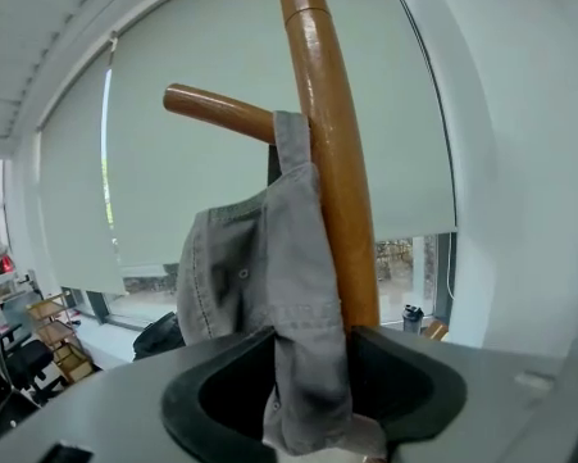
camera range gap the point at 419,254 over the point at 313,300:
76.7 centimetres
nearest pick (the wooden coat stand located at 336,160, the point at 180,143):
The wooden coat stand located at 336,160
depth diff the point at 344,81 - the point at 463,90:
-30.5 centimetres
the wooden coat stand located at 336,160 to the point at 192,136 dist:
84.5 centimetres
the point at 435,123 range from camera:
53.7 centimetres
